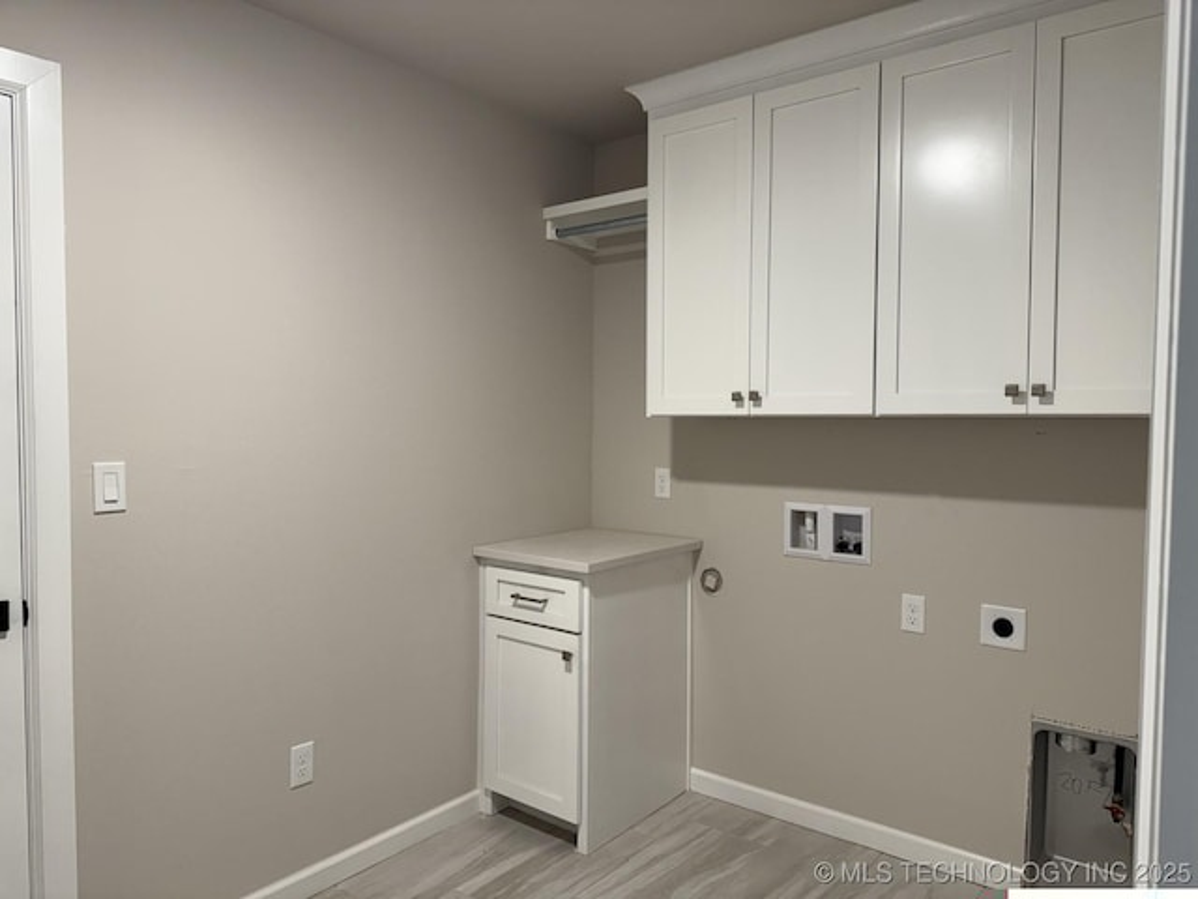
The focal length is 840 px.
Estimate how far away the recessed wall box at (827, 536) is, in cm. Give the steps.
Edge pixels: (783, 529), (870, 536)
Physical span ≈ 28.5 cm
Apparent span = sqrt((870 - 783)^2 + (536 - 529)^2) = 87 px
Distance from the camera = focal length * physical span / apparent span = 840 * 28.5 / 87 = 275.2 cm
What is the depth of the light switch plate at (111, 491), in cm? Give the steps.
Edge pixels: (108, 461), (110, 513)
Physical span ≈ 12.4 cm
Apparent span = sqrt((110 - 108)^2 + (513 - 461)^2) = 52 px
Distance from the camera = focal length * physical span / apparent span = 840 * 12.4 / 52 = 200.3 cm
